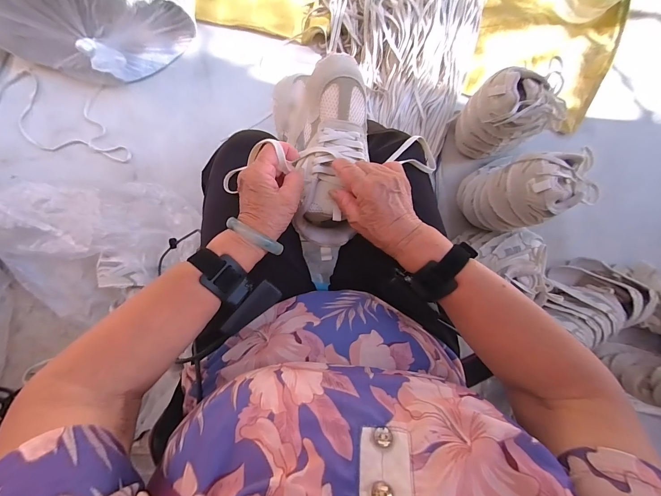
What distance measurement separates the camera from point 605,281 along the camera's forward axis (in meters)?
0.827

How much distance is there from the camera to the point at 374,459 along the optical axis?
0.621ft

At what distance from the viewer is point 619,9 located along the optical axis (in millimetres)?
823

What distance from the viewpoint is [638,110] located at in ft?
3.026

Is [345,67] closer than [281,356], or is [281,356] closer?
[281,356]

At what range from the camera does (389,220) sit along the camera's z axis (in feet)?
1.024

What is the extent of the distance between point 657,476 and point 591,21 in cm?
116.6

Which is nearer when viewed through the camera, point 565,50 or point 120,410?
point 120,410

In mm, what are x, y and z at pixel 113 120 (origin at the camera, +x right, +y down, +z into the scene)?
(-520, -307, 715)

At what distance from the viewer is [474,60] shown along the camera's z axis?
0.827 meters

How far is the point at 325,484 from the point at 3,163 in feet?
3.255

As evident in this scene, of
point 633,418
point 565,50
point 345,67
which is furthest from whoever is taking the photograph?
point 565,50

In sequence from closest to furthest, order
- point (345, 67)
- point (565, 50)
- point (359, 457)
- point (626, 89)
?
point (359, 457) < point (345, 67) < point (565, 50) < point (626, 89)

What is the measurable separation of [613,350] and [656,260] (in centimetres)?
28.7

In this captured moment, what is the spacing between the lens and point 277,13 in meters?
0.747

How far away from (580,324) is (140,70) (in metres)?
1.238

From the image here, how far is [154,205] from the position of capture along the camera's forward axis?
0.689m

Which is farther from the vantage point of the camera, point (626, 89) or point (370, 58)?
point (626, 89)

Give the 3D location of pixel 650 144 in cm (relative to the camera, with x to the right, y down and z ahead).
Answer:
(100.0, -32.3, 93.2)

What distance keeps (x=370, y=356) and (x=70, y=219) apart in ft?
2.243

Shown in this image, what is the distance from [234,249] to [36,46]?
783 mm

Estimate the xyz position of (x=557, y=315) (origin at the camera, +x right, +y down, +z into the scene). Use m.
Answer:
(0.579, 0.172, 0.759)

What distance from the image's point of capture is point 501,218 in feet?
2.011
